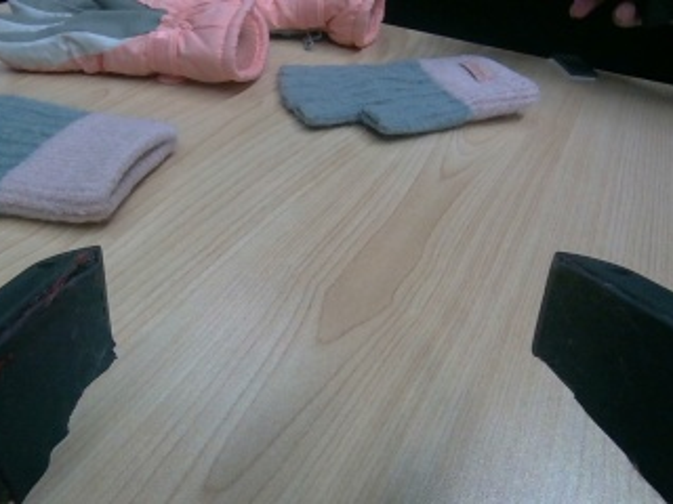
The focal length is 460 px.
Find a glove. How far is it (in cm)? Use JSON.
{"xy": [411, 97], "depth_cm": 28.6}
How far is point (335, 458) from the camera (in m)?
0.13
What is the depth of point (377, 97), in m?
0.29
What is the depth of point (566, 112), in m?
0.31
